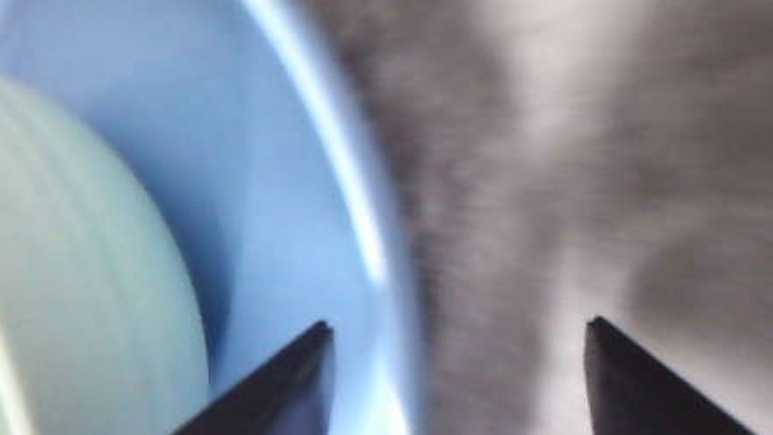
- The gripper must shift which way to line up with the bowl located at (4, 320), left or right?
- Hmm, left.
